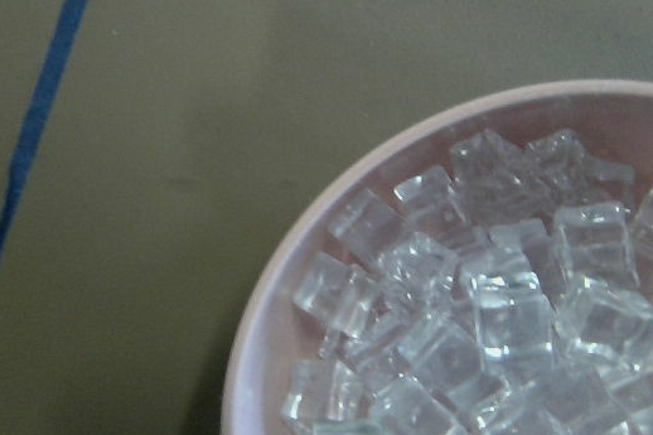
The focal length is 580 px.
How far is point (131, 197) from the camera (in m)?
0.262
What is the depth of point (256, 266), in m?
0.262
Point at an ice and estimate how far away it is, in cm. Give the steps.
Position in the image: (593, 241)
Edge pixels: (556, 254), (631, 243)
Size in pixels = sqrt((631 - 556)^2 + (254 - 243)^2) = 76 px
Actual size ≈ 2.6 cm
Depth = focal length * actual size / size in pixels = 580 * 2.6 / 76 = 19.8 cm
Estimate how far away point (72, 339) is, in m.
0.269
